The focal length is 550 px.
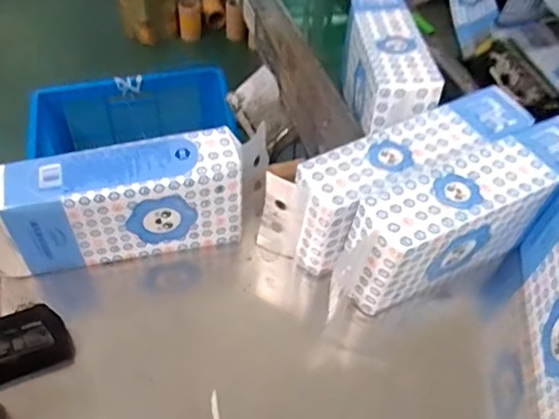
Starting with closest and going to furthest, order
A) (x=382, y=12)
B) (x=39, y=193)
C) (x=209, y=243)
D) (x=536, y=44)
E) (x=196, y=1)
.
(x=39, y=193) → (x=209, y=243) → (x=382, y=12) → (x=536, y=44) → (x=196, y=1)

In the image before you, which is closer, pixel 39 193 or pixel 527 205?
pixel 39 193

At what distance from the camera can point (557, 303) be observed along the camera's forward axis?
74.2 cm

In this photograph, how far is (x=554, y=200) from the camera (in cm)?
79.8

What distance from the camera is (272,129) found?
128.5 centimetres

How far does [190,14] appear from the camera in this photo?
2.425m

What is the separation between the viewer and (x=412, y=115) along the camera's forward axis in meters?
0.833

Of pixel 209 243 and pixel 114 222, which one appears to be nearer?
pixel 114 222

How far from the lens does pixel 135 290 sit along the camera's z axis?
0.850m

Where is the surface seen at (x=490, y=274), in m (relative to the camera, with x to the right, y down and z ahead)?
(0.313, 0.102, 0.895)

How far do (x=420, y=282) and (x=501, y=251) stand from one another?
0.144m

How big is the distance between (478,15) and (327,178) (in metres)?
1.869

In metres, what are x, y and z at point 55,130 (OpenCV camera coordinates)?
(-0.628, -0.225, 1.510)

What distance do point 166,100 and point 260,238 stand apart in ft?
3.024

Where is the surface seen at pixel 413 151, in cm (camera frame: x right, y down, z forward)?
(17.1, -7.3, 78.1)

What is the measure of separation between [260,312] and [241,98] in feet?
1.812

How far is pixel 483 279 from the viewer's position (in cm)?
89.9

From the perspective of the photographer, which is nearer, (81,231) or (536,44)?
(81,231)

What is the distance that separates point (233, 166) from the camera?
2.490ft

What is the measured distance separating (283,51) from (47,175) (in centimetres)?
63.1

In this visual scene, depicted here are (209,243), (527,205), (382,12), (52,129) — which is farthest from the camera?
(52,129)

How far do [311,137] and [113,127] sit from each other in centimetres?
77.7

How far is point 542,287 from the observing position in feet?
2.591
